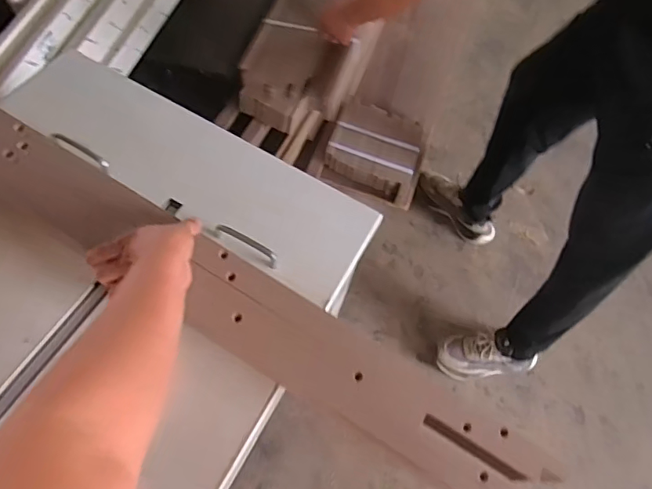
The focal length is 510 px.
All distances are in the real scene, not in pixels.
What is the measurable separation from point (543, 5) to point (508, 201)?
1306 millimetres

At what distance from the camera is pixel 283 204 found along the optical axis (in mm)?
787

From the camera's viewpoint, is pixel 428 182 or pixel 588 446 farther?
pixel 428 182

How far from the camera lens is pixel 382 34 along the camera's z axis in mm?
1897

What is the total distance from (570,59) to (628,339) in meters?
0.97

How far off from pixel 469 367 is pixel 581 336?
438mm

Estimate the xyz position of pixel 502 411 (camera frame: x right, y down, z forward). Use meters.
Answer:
(0.500, 0.469, 1.425)

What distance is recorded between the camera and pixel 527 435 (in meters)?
1.40

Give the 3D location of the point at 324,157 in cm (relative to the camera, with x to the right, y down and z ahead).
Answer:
(-0.4, -26.5, 154.7)

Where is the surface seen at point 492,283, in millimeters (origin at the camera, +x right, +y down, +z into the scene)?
(527, 122, 1582)

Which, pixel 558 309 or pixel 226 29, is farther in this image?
pixel 226 29

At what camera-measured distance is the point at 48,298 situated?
646 millimetres

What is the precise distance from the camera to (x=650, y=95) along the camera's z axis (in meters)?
0.83

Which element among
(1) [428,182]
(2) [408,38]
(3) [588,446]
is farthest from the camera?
(2) [408,38]

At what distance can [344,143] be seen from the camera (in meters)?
1.55

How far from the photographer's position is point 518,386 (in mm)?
1487

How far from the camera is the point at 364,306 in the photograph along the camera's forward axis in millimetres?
1578

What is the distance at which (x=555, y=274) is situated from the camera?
120.4 centimetres

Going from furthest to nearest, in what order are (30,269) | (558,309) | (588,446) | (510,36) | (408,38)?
(510,36)
(408,38)
(588,446)
(558,309)
(30,269)

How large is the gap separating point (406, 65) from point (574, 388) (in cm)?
122.4

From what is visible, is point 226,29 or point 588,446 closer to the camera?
point 588,446

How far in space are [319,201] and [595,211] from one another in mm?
636

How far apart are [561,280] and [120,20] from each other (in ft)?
4.13
